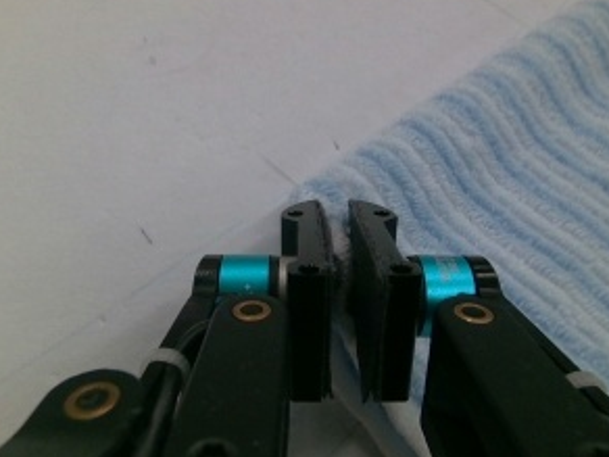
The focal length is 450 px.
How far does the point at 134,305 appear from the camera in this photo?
0.358 ft

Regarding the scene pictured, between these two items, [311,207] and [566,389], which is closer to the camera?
[566,389]

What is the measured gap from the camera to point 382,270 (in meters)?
0.079

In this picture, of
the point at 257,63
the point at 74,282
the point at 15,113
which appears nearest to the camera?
the point at 74,282

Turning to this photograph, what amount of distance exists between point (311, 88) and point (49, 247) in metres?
0.099

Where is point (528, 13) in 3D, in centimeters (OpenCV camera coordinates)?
(10.4, -10.0, 21.0)

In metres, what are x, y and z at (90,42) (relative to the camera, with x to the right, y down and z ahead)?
(-0.077, -0.066, 0.158)

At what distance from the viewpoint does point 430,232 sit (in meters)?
0.119

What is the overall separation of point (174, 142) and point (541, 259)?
0.355ft

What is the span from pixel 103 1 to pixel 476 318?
0.178m

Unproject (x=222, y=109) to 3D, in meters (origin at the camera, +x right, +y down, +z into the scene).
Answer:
(-0.027, -0.040, 0.149)

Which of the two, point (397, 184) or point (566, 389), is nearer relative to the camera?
point (566, 389)

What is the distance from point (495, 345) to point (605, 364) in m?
0.054

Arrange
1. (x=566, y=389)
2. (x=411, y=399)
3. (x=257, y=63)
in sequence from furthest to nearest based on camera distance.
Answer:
(x=257, y=63)
(x=411, y=399)
(x=566, y=389)

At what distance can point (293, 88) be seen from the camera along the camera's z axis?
159 millimetres

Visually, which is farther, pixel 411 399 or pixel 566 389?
pixel 411 399

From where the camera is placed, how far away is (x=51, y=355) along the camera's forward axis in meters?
0.100

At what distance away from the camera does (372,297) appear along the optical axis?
8.2 cm

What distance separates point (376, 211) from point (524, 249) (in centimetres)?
4.6

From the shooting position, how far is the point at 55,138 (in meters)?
0.133

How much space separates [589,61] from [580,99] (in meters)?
0.015

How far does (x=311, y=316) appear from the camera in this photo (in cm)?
7.9

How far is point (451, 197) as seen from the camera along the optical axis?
0.127m
